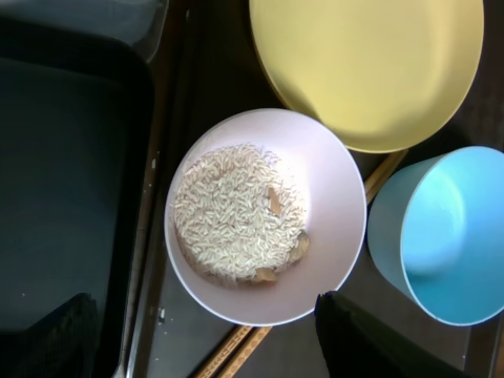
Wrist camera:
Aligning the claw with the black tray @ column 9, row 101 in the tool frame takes 11.2 cm left and 3.2 cm up.
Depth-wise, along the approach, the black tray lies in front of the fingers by 12.6 cm.
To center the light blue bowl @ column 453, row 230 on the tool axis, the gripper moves 20.4 cm right and 8.0 cm down.
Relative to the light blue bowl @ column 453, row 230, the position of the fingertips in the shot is lower.
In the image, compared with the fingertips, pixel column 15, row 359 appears lower.
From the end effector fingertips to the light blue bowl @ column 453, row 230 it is 27.3 cm.
